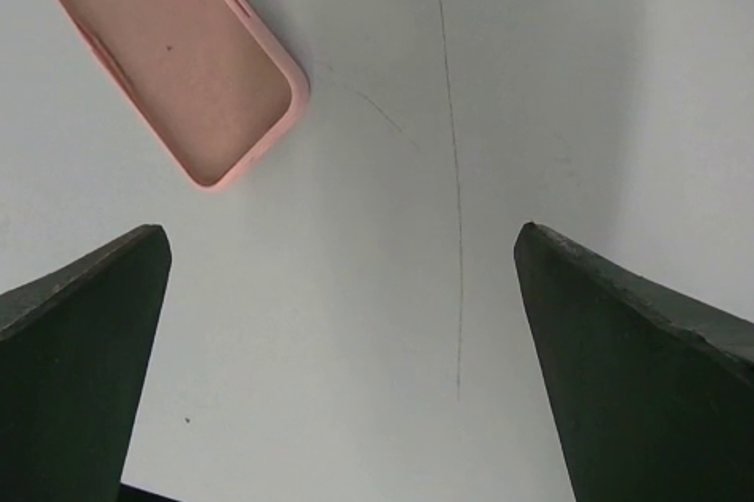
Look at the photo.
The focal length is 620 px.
Operator: How much reach is still needed along the approach axis to get level with the pink case at pixel (169, 81)?
Robot: about 13.6 cm
Operator: L/R offset to the pink case at pixel (169, 81) from the tips?
Robot: 8.2 cm left
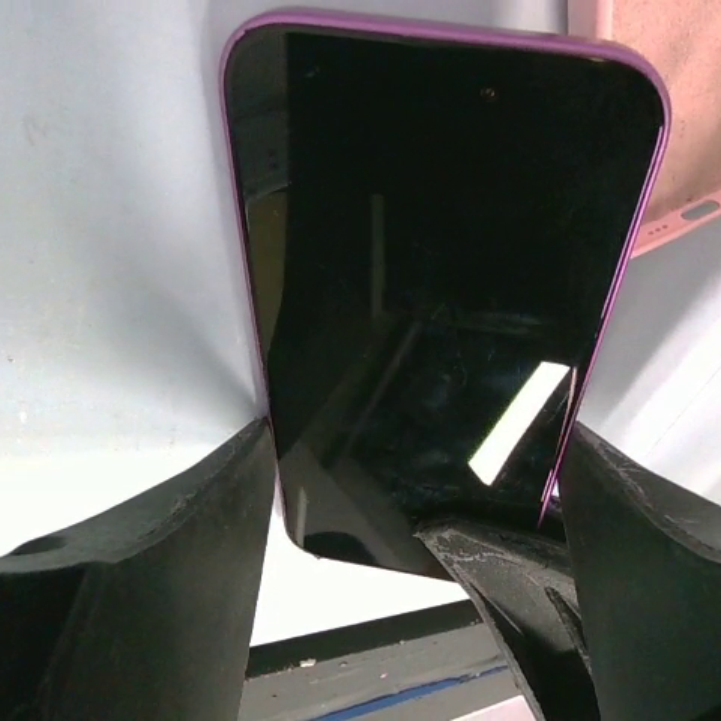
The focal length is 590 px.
Operator: How much reach is still needed along the approach axis to get level with the purple-edged phone at pixel (439, 271)?
Robot: about 0.7 cm
Operator: L/R offset to the purple-edged phone at pixel (439, 271) from the tips?
Robot: 0.4 cm right
